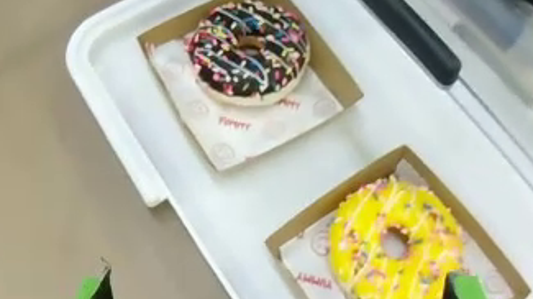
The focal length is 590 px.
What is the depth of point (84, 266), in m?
0.416
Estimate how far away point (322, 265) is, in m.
0.411
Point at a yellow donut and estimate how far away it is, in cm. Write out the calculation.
Position in the image: (381, 283)
Opposite edges: (331, 224), (455, 270)
Size in the image = √((455 - 331)² + (270 - 224)²) = 132 px
Real size ≈ 9.0 cm
Depth = focal length × real size / size in the image = 590 × 9.0 / 132 = 40.2 cm
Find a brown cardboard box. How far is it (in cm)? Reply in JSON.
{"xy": [453, 202], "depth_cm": 40.8}
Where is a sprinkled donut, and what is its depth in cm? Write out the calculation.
Position in the image: (250, 50)
Opposite edges: (187, 53), (309, 53)
Size in the image = 309 - 187 = 122 px
Real size ≈ 9.5 cm
Depth = focal length × real size / size in the image = 590 × 9.5 / 122 = 45.9 cm
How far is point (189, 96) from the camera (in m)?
0.478
